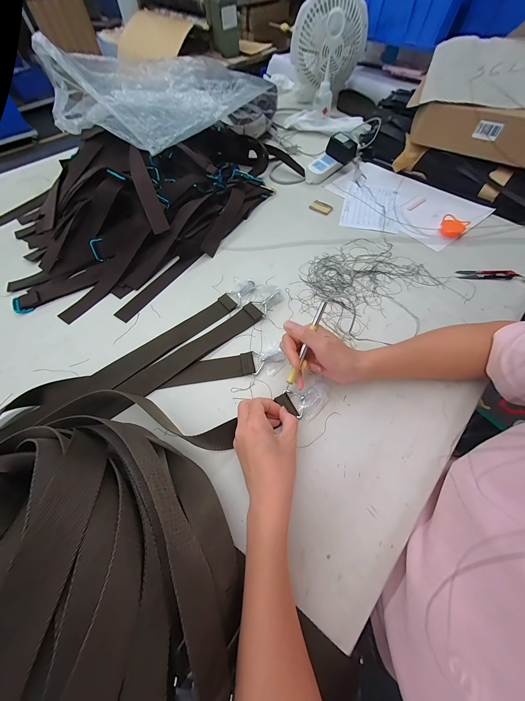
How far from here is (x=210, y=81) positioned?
0.67 metres

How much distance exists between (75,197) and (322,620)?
0.84 metres

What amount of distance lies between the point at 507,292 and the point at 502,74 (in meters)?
0.62

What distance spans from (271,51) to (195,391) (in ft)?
5.22

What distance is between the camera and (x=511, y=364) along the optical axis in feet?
0.95

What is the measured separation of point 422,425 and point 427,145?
769 millimetres

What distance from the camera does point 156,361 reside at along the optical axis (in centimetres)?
41.0

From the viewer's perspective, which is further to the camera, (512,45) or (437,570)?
(512,45)

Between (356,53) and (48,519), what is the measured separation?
1502mm

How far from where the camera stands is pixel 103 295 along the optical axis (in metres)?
0.49

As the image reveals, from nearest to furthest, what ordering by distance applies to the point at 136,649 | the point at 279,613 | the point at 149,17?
the point at 136,649 < the point at 279,613 < the point at 149,17

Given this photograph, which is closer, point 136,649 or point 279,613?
point 136,649

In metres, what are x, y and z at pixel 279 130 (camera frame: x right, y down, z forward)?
(0.060, -0.794, 0.864)

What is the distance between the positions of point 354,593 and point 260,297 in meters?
0.45

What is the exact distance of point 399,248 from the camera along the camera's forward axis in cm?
54.8

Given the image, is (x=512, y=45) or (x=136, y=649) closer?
(x=136, y=649)

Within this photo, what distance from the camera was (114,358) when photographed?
1.351 ft

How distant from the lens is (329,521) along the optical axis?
0.29 meters

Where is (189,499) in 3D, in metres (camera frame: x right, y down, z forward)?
(-0.084, 0.172, 0.276)

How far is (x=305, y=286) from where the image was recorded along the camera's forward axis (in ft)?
1.63

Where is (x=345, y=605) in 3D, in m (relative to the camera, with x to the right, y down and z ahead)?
(0.089, 0.272, 0.256)

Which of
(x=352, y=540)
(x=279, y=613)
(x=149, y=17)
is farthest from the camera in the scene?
(x=149, y=17)

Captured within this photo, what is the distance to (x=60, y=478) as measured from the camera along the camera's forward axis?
0.22 meters
